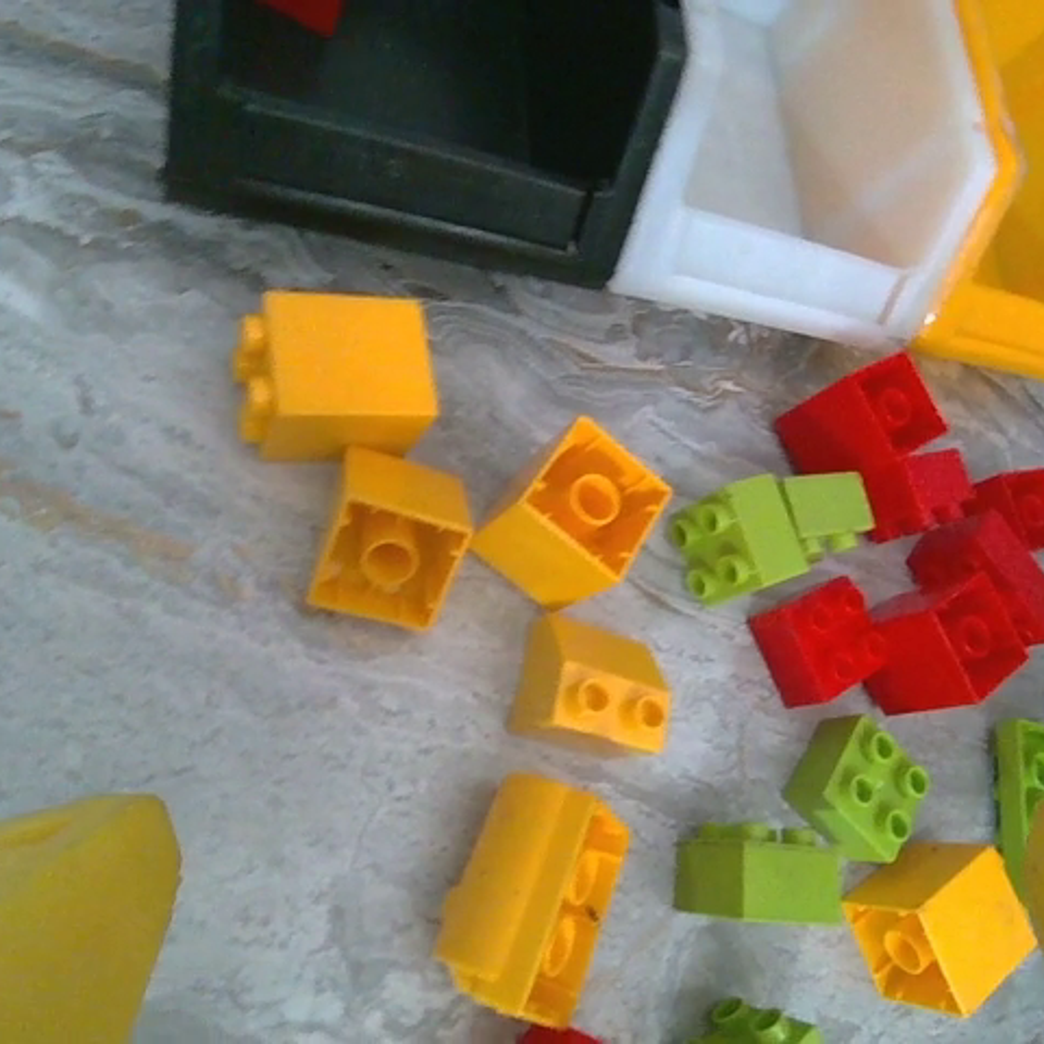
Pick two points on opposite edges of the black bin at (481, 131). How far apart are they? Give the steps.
Actual size ≈ 12.1 cm
Edges: (168, 142), (655, 142)
Size in pixels = 655 − 168 = 487 px
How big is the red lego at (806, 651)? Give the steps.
Actual size ≈ 3.6 cm
Edges: (768, 669), (871, 622)
Size in pixels = √((871 − 768)² + (669 − 622)²) = 113 px
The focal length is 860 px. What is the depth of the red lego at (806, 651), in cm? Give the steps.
Distance from the camera = focal length × actual size ÷ size in pixels = 860 × 3.6 ÷ 113 = 27.4 cm
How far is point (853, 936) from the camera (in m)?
0.258
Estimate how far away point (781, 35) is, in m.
0.364
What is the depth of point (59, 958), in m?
0.075
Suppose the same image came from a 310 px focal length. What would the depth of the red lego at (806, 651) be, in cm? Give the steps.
Distance from the camera = focal length × actual size ÷ size in pixels = 310 × 3.6 ÷ 113 = 9.9 cm
